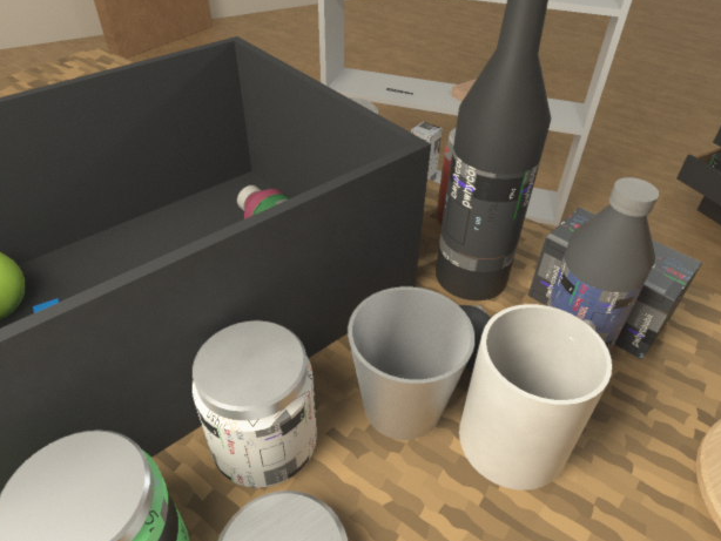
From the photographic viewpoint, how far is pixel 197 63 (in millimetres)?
597

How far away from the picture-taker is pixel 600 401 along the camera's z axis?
0.476 m

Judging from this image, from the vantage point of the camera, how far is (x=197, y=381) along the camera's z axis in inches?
14.25

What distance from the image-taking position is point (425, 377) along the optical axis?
18.90 inches

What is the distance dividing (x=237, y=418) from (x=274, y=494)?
0.212 ft

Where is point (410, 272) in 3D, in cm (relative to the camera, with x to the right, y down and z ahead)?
(4.9, 0.2, 54.5)

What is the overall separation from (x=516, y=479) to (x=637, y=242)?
194mm

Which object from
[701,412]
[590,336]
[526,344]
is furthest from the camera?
[701,412]

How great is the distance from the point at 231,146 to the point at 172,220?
0.385 ft

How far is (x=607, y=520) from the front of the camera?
402 mm

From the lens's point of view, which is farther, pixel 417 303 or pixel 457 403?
pixel 457 403

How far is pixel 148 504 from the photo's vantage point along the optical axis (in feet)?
1.009

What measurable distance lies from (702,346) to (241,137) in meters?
0.548

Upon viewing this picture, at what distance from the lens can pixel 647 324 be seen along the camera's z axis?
486 mm

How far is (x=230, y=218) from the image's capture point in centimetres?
65.0

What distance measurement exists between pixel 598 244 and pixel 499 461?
175 mm

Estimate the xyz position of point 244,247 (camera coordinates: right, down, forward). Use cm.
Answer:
(-7.8, -1.6, 37.8)

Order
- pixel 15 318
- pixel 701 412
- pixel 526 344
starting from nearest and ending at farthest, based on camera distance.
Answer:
1. pixel 526 344
2. pixel 701 412
3. pixel 15 318

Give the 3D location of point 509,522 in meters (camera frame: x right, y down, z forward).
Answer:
(0.106, 0.181, 0.400)

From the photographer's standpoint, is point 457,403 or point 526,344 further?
point 457,403

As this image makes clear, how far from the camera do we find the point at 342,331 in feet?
1.704

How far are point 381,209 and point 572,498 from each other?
0.264 metres
